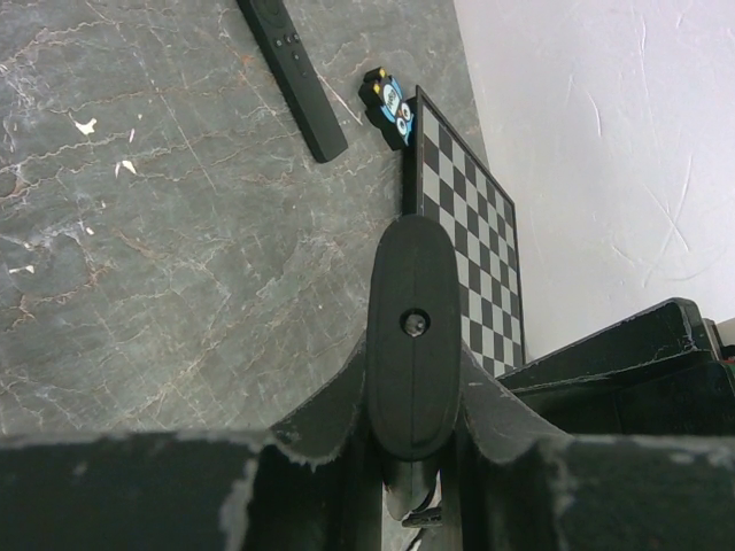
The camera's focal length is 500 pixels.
- Let me know whether the spot at pixel 124,171 is farther from the camera than 16cm.
- Yes.
- What depth does the camera see the spot at pixel 627,200 at? Reply in plain English.
- Around 68.8cm.
- how far is the spot at pixel 6,344 from the spot at pixel 627,200 in real life
Reply in plain English.
- Somewhere around 72.0cm.
- Guess how far the spot at pixel 533,426 is from the lens. Reply in plain English.
- 7.8cm from the camera.
- Guess how far the spot at pixel 21,421 is from the lens. Reply in plain English.
- It's about 21.5cm away.
- Depth of the spot at pixel 334,74 from the viewer? Reply in plain English.
- The camera is 43.8cm from the spot at pixel 334,74.
- I need to know if the spot at pixel 6,344 is closer than 9.9cm to the camera.
- No.
- What's the depth to the spot at pixel 110,133? Reply in plain English.
- 26.4cm from the camera.
